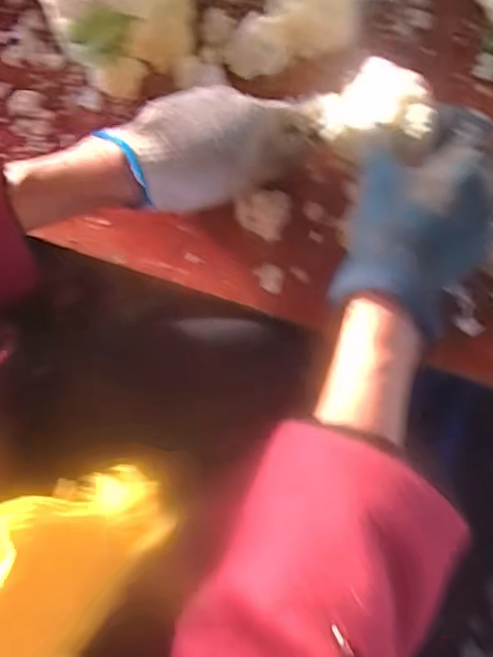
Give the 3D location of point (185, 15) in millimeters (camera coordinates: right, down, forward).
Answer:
(-48, -247, 450)

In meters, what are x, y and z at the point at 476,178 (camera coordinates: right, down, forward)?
(0.131, -0.086, 0.332)

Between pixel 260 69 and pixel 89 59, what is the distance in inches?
5.06

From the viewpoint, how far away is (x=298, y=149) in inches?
15.53

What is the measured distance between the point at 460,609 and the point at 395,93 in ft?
1.865

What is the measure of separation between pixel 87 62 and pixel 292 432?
312 millimetres

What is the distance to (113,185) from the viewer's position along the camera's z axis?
347 mm

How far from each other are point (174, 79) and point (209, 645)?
0.378 meters

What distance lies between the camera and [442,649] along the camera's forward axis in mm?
674

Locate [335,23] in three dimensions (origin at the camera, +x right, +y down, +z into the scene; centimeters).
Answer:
(6.9, -23.5, 44.2)

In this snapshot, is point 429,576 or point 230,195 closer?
point 429,576

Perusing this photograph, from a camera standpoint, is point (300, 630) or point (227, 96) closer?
point (300, 630)

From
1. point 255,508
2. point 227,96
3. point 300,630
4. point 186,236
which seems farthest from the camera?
point 186,236

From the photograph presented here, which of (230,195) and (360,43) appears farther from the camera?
(360,43)

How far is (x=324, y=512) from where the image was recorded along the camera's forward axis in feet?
1.006

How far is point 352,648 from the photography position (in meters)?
0.285

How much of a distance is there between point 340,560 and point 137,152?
9.80 inches

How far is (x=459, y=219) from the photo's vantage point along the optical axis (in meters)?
0.333

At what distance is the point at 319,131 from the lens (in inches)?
15.65

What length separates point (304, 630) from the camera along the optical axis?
286 mm

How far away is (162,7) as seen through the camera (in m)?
0.427

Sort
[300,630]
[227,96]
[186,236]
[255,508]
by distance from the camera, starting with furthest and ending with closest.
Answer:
[186,236] → [227,96] → [255,508] → [300,630]

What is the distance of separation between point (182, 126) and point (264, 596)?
0.265 meters
